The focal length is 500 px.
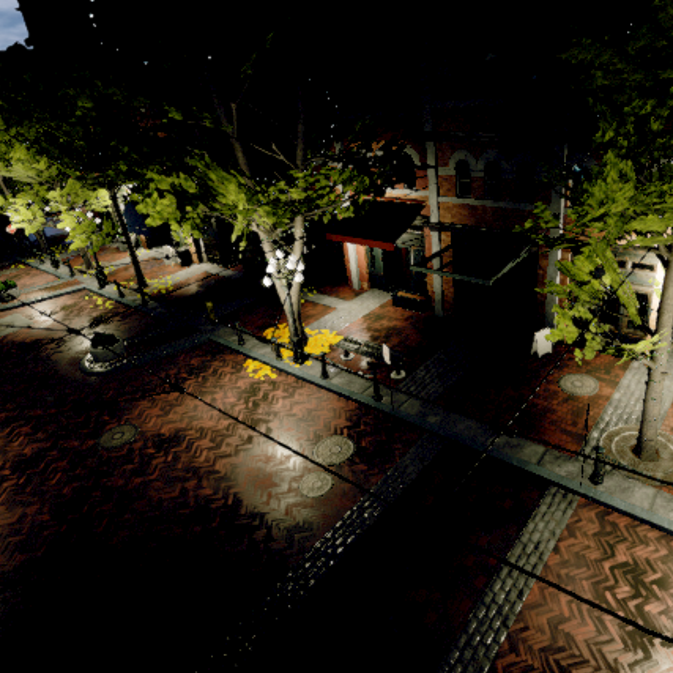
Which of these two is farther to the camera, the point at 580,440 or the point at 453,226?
the point at 453,226

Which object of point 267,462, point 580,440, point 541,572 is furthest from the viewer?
point 267,462

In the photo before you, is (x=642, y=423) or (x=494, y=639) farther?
(x=642, y=423)

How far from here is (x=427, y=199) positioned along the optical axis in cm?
1639

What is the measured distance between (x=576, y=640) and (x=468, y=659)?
169 cm

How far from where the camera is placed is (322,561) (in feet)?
32.3

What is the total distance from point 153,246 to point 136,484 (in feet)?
63.3

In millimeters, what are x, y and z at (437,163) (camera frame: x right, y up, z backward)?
(3157, 5384, -15000)

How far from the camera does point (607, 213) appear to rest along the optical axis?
22.0 feet

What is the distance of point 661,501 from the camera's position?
31.1 ft

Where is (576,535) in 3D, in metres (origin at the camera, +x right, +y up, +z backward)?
(4.53, -3.70, -9.34)

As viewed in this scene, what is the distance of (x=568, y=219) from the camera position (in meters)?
12.9

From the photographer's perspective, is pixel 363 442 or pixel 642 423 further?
pixel 363 442

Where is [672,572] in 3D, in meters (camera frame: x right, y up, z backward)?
(5.77, -4.02, -8.40)

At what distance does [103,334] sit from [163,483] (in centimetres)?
756

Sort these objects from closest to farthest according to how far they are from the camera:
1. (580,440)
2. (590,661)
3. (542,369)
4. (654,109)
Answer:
1. (654,109)
2. (590,661)
3. (580,440)
4. (542,369)

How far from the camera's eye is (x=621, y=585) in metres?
8.37

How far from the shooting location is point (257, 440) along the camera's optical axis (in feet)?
43.5

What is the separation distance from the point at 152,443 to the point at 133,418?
5.09 feet

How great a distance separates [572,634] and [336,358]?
975cm

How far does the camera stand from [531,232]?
26.0ft

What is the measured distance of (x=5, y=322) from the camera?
2265 centimetres

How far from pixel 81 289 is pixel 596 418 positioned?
74.9ft
